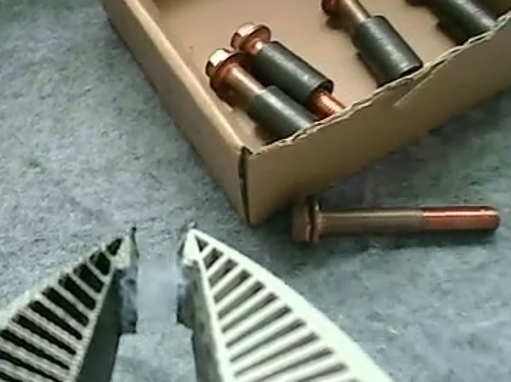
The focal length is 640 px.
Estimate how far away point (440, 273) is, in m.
0.232
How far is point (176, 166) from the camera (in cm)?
27.9
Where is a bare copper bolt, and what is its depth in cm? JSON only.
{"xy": [311, 225], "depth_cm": 23.6}
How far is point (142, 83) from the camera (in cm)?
31.2
